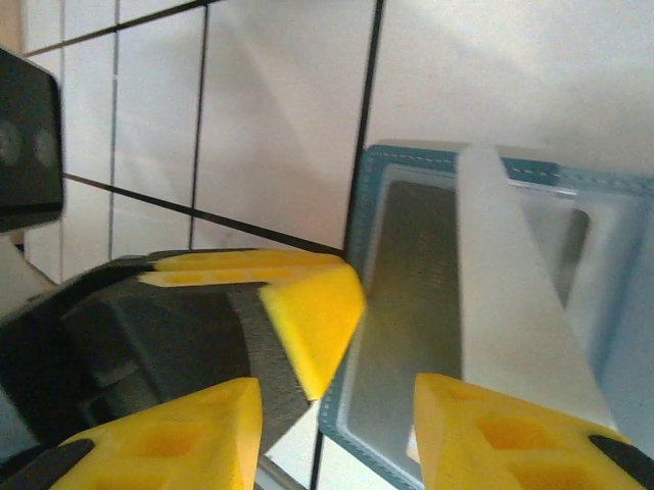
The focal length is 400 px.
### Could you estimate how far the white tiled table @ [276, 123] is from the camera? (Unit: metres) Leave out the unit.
0.162

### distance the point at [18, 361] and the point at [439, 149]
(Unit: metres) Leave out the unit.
0.115

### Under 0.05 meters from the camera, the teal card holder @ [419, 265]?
no

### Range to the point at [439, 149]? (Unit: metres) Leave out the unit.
0.118

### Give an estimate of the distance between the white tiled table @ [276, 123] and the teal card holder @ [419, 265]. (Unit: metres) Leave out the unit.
0.083

